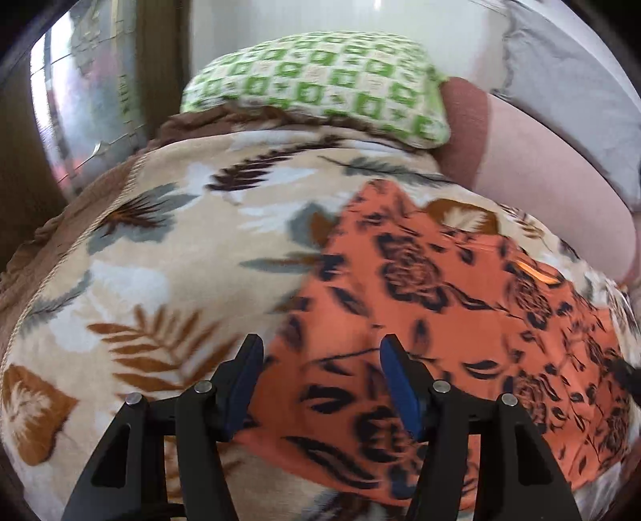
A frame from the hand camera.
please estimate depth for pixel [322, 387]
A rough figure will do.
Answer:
about 12cm
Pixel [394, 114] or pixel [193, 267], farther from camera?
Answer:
pixel [394, 114]
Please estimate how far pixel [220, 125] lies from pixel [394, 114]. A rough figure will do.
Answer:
about 26cm
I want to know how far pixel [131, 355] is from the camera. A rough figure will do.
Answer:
about 13cm
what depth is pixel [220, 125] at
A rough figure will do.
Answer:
about 30cm
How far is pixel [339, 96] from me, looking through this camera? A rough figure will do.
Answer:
about 30cm
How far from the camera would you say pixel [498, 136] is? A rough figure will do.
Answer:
about 32cm
